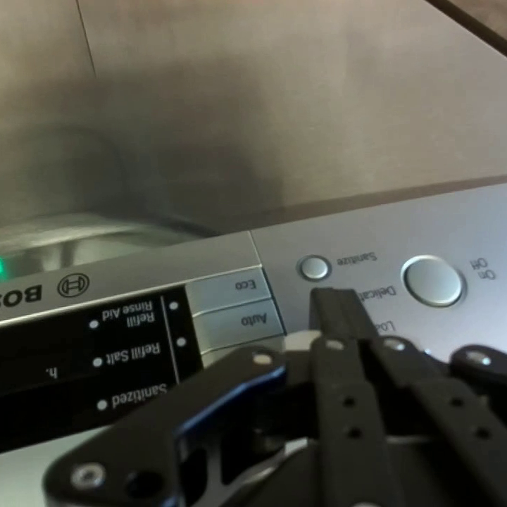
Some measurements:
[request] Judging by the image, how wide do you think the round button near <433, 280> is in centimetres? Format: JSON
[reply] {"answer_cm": 2.2}
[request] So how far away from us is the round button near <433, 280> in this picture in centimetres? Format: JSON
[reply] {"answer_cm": 19.1}
